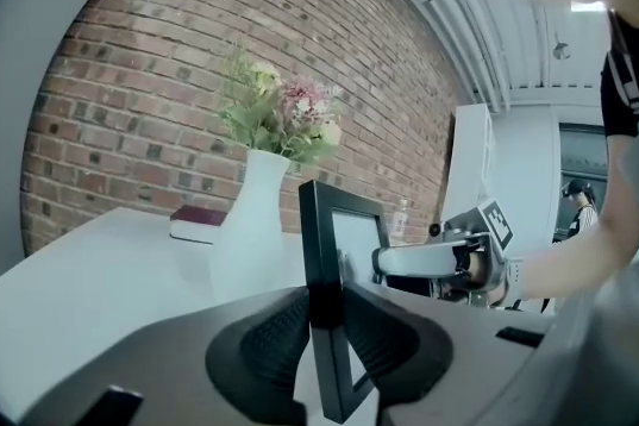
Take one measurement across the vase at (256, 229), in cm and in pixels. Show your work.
Physical size ≈ 7.5 cm
Opposite edges: (222, 223), (281, 234)
Apparent size = √((281 - 222)² + (234 - 223)²) = 60 px
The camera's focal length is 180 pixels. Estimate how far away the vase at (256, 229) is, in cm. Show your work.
Distance = focal length · physical size / apparent size = 180 · 7.5 / 60 = 22.5 cm
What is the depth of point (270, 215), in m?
0.222
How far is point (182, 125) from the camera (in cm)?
40.6
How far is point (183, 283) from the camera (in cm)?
20.1
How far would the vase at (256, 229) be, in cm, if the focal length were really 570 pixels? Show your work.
Distance = focal length · physical size / apparent size = 570 · 7.5 / 60 = 71.2 cm
